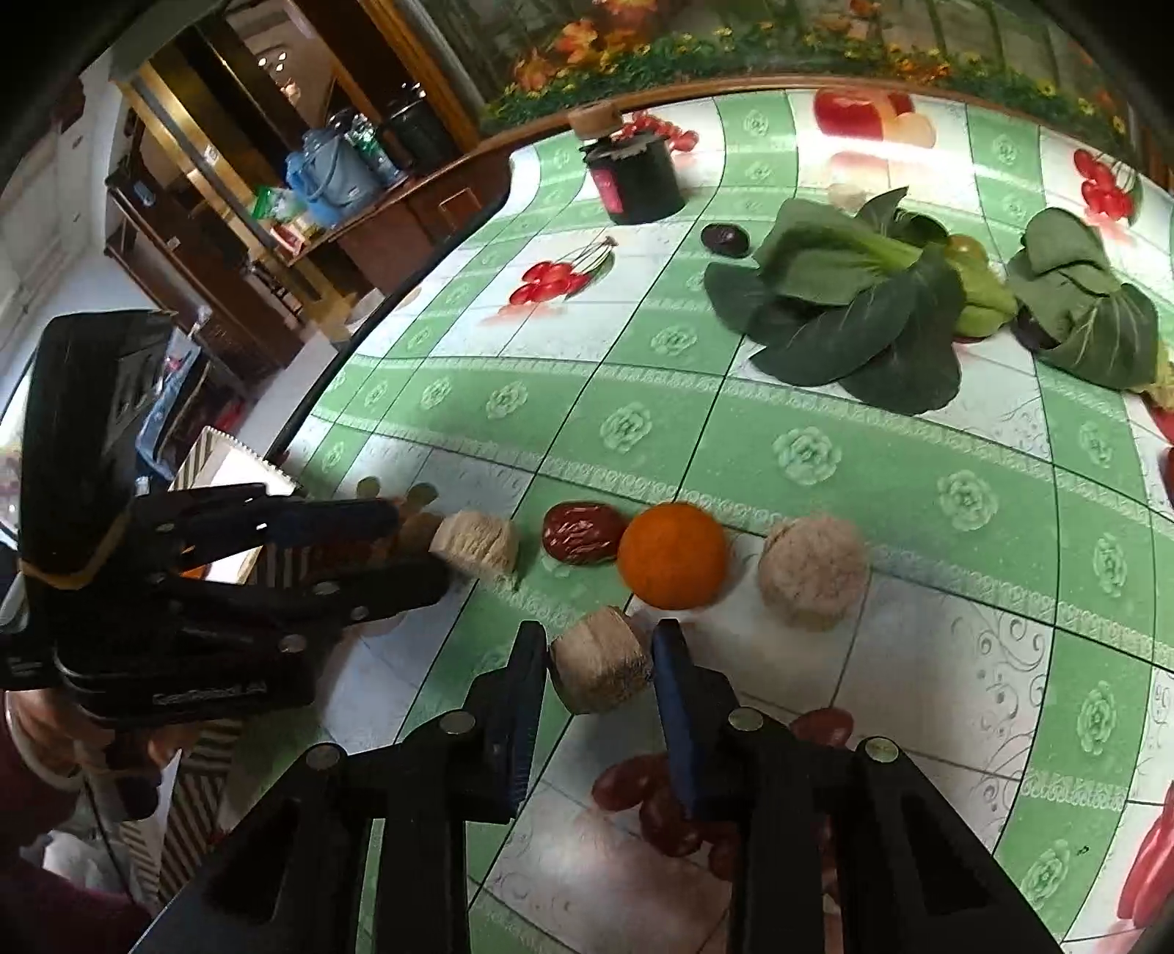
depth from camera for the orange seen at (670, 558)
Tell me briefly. 115 millimetres, roughly.
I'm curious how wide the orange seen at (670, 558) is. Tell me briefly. My estimate is 30 millimetres.
